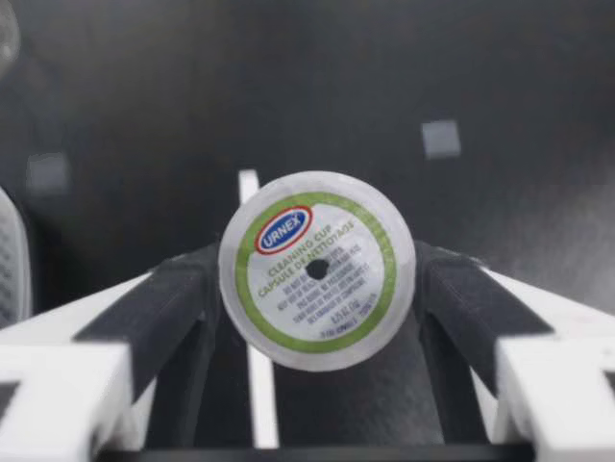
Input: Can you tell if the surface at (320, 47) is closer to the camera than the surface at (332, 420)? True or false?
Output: False
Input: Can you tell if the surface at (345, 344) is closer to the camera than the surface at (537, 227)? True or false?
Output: True
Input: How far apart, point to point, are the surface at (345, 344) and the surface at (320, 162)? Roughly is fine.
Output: 210 mm
